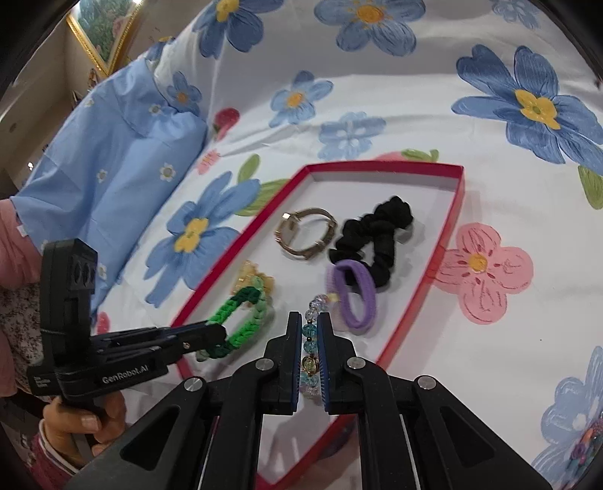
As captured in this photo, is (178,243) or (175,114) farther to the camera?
(175,114)

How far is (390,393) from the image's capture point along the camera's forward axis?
0.199ft

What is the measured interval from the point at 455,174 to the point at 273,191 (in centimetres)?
23.9

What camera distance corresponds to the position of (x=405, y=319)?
11.8 cm

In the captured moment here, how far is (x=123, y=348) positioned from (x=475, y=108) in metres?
0.445

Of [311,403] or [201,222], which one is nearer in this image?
[311,403]

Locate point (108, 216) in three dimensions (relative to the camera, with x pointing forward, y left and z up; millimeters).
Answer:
(438, 520, 111)

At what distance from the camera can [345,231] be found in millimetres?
194

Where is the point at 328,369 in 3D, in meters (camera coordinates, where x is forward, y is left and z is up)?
(0.075, -0.008, -0.039)

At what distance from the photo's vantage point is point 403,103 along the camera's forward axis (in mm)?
261

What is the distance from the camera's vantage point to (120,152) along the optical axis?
518 millimetres

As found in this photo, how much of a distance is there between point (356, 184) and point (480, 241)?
15.4 cm

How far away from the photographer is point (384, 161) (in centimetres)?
22.0

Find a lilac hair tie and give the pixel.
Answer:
(352, 296)

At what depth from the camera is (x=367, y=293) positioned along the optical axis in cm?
15.2

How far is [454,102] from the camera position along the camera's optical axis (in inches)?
8.74

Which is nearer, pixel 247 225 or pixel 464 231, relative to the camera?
pixel 464 231

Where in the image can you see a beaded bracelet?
(310,351)

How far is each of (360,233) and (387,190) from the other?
0.244 feet
